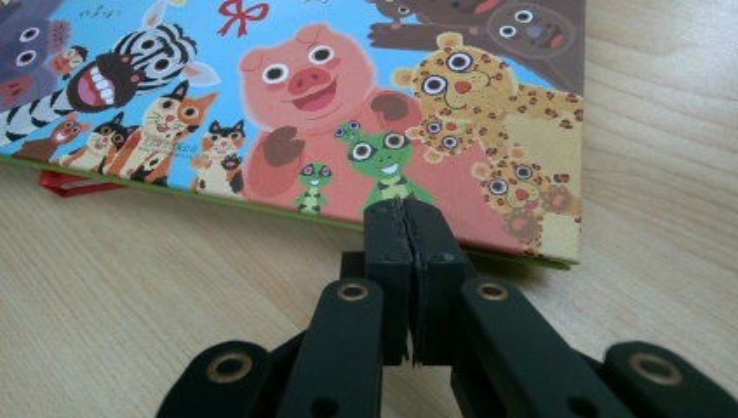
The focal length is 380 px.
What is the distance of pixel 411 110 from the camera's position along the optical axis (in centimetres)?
12.4

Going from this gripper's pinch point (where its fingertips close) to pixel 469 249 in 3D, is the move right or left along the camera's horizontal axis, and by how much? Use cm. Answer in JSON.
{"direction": "right", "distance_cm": 2.1}

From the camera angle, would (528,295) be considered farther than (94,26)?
No

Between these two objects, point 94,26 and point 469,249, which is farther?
point 94,26

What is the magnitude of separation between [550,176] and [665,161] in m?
0.05

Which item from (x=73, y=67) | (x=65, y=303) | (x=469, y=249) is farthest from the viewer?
(x=73, y=67)

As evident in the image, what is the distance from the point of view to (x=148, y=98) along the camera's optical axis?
0.464 feet

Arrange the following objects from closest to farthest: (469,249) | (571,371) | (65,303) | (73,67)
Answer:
(571,371) → (469,249) → (65,303) → (73,67)

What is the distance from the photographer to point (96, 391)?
117mm

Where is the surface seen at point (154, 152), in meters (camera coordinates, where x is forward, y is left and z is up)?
(0.130, 0.074, 0.019)

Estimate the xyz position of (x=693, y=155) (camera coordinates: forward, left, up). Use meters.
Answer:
(0.127, -0.110, 0.018)

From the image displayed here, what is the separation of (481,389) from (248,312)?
82mm

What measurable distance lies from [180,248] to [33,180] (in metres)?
0.08

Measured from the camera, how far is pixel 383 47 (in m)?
0.14

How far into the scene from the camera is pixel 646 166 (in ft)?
0.42

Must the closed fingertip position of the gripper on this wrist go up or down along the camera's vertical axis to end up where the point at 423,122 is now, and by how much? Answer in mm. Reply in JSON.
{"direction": "up", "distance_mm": 34}

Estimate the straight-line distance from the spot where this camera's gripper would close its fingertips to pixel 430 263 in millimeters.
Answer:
42

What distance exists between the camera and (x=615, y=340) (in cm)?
10.5

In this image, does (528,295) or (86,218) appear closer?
(528,295)

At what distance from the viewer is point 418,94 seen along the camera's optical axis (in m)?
0.13

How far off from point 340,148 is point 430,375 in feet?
0.24

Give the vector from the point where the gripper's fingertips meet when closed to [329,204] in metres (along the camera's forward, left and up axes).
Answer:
(0.001, 0.020, 0.008)

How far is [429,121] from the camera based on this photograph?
0.12 meters

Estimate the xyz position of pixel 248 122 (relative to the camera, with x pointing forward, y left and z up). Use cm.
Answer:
(13.0, 4.1, 2.9)

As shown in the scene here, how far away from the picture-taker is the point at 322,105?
0.425 ft

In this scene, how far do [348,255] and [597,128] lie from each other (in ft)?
0.35

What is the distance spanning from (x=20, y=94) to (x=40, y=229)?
55 millimetres
